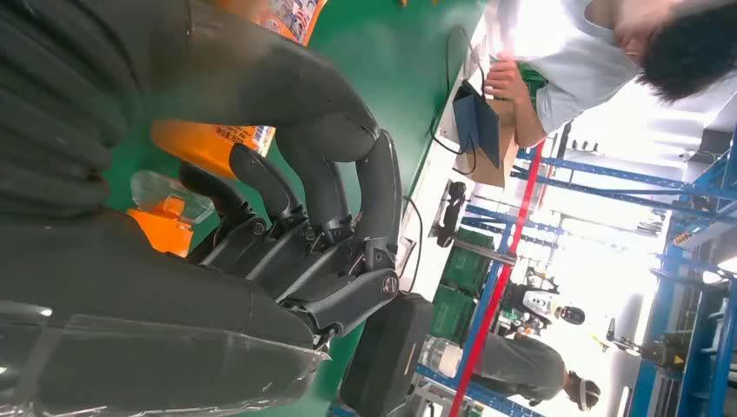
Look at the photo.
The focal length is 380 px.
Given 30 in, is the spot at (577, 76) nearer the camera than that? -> no
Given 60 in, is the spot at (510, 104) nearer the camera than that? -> yes
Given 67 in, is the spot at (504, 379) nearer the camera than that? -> no
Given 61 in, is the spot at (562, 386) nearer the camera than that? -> no
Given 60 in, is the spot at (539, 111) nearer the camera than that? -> yes
